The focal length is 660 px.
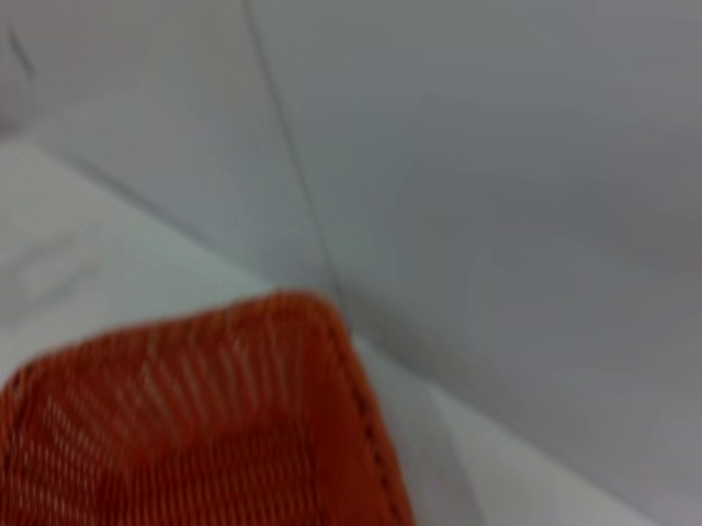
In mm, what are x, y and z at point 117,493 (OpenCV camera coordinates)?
(-157, 149, 437)

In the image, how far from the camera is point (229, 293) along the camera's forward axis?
0.56 m

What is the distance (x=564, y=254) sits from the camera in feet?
0.93

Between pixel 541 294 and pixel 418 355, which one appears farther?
pixel 418 355

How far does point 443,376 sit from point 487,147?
20.4 cm

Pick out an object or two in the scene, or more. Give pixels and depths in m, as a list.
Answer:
- basket (218, 427): 0.458 m

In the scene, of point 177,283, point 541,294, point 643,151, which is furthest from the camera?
point 177,283

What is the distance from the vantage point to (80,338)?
0.55m

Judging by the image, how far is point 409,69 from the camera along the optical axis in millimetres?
277

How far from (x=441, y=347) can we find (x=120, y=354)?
197 millimetres

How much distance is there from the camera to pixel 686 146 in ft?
0.70

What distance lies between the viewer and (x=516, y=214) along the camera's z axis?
0.941ft

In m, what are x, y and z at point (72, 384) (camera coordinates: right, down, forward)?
(-0.173, 0.073, 0.407)

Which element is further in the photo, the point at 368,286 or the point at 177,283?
the point at 177,283

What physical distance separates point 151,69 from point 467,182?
0.26m

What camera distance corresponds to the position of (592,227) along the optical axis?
261 millimetres

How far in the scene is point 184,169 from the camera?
522 millimetres

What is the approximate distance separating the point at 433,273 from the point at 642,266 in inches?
5.01
